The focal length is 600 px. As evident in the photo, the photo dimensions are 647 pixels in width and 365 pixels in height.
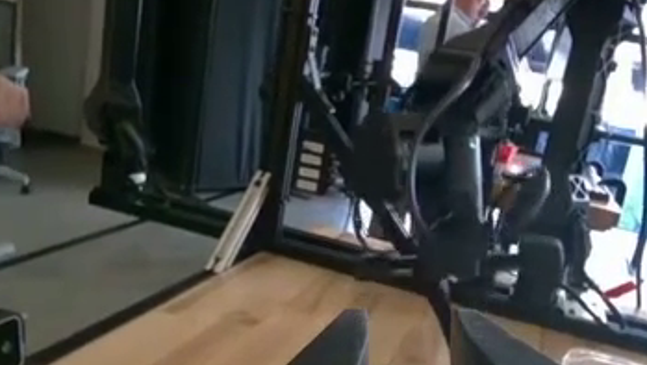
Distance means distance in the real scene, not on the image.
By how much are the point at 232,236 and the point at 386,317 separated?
22.0cm

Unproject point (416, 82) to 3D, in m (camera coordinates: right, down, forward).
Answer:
(0.084, -0.088, 0.546)

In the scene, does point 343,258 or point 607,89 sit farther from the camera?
point 343,258

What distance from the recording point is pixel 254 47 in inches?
150.00

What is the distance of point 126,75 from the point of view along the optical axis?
0.899m

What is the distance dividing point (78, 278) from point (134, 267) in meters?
0.069

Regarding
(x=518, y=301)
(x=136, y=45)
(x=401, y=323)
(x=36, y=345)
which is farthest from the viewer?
(x=136, y=45)

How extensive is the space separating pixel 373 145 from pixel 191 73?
3.334 meters

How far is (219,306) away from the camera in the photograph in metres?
0.622

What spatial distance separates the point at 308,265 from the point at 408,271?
0.132 m

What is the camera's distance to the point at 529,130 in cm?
68.7

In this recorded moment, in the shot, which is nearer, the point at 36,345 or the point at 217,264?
the point at 36,345

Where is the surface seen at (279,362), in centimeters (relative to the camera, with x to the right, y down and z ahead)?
(-3.9, 15.8, 52.2)

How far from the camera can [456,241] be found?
0.508 meters

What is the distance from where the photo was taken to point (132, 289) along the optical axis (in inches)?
25.20

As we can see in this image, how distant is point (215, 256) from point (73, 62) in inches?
143.06

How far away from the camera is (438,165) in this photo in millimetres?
511

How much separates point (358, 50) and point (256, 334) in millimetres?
2843

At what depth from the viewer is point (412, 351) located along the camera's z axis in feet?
1.909

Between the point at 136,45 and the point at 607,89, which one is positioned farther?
the point at 136,45

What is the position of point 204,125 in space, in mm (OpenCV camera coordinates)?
(-695, -332, 3688)

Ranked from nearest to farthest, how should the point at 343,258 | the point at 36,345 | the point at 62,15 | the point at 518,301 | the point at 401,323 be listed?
the point at 36,345 < the point at 401,323 < the point at 518,301 < the point at 343,258 < the point at 62,15

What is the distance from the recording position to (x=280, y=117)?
79.2 centimetres
